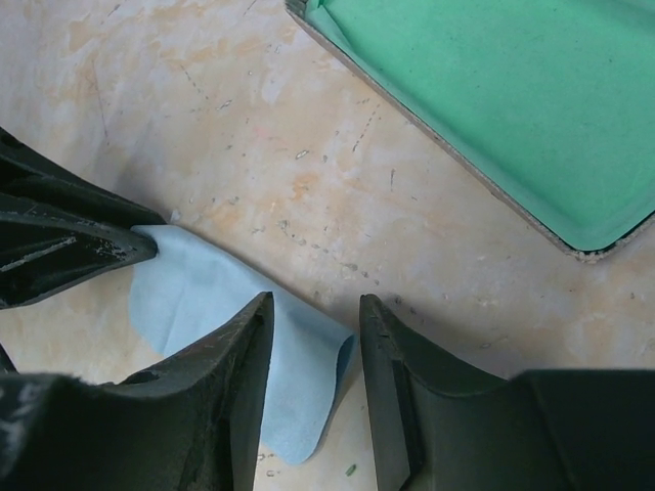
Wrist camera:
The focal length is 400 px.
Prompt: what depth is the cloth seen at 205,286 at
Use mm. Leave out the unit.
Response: 199

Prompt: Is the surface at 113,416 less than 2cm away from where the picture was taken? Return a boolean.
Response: False

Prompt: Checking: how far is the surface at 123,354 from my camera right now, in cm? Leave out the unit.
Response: 22.7

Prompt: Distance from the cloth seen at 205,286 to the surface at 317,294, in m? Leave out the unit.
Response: 0.066

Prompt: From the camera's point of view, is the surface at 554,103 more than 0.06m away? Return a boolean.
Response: True

